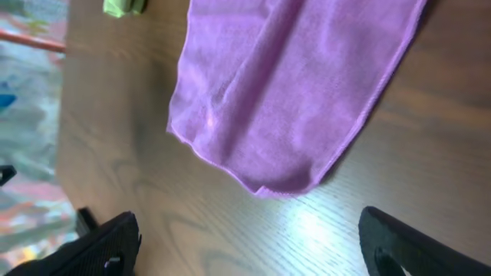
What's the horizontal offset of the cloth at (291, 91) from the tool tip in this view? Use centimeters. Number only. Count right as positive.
4.3
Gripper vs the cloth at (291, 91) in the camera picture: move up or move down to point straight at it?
up
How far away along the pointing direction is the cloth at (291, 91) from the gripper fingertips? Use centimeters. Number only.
15.2
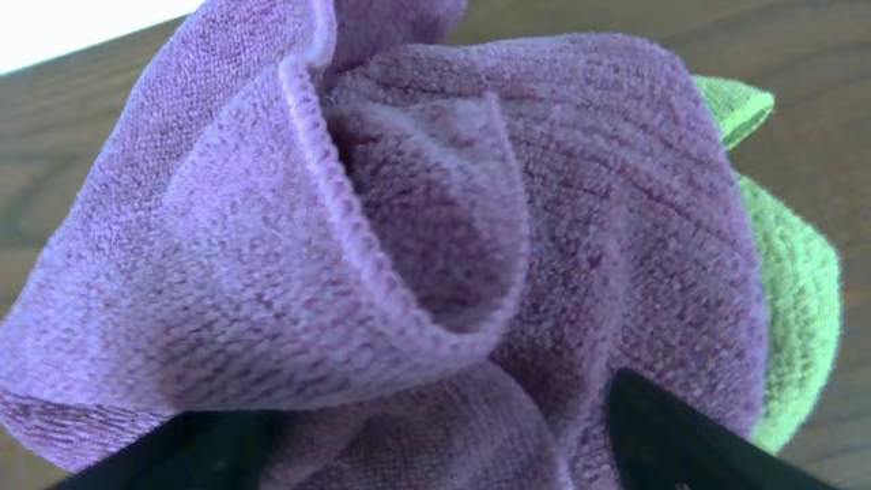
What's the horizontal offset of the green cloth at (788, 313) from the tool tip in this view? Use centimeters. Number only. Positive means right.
9.5
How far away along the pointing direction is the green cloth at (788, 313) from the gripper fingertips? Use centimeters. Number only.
2.7
